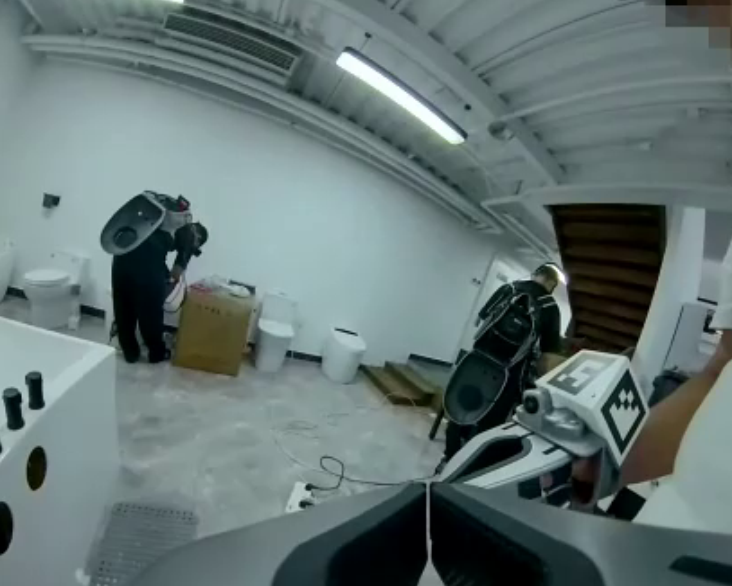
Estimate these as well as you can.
what depth is pixel (x=434, y=320) at
(Unit: metres) Reply in plain English. Seen from the camera, pixel (x=434, y=320) lies at a depth of 3.89 m.
distance camera pixel (x=351, y=444)
(Unit: metres) Reply in plain English. The range from the camera to pixel (x=351, y=444) is 1.70 m.
Which has the lower depth value, pixel (x=461, y=272) or pixel (x=391, y=178)? Reply in plain English. Comparing pixel (x=461, y=272) with pixel (x=391, y=178), the nearer to the camera is pixel (x=391, y=178).
How far are pixel (x=349, y=329) and pixel (x=351, y=444) from each other (metres)? Reply in plain English. The 3D distance between pixel (x=349, y=329) and pixel (x=351, y=444) comes to 1.84 m.
How far away does pixel (x=403, y=349) sit from the point where this was shot (metres)? Reply in plain English. The z-distance from the camera to pixel (x=403, y=349) is 3.77 m.
Any idea how far pixel (x=396, y=360) is from pixel (x=434, y=320) (metres)? Reply in plain English. The direct distance between pixel (x=396, y=360) and pixel (x=434, y=320) works out to 0.81 m.
distance camera pixel (x=349, y=329)
(Unit: metres) Reply in plain English. The range from the camera to pixel (x=349, y=329) is 3.45 m.
